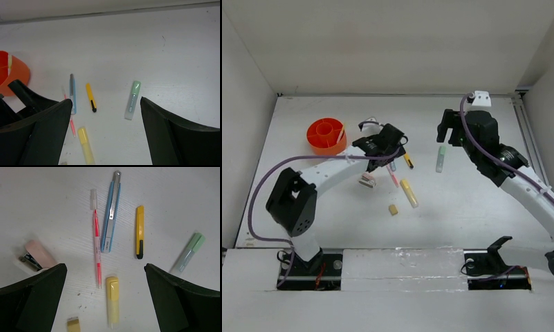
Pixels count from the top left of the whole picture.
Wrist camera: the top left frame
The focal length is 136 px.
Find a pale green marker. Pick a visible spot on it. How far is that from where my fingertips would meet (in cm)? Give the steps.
Where the fingertips would meet: pixel (105, 101), depth ≈ 14.9 cm
Pale green marker: pixel (132, 100), depth ≈ 41.7 cm
Ahead = object depth − fingertip depth = 41.7 − 14.9 = 26.8 cm
Right of the fingertips ≈ 7.1 cm
Down from the fingertips ≈ 3.3 cm
Distance = √(ahead² + right² + down²) = √(26.8² + 7.1² + 3.3²) = 27.9 cm
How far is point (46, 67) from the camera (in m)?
0.518
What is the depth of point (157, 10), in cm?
50.8
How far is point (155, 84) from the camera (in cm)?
42.4
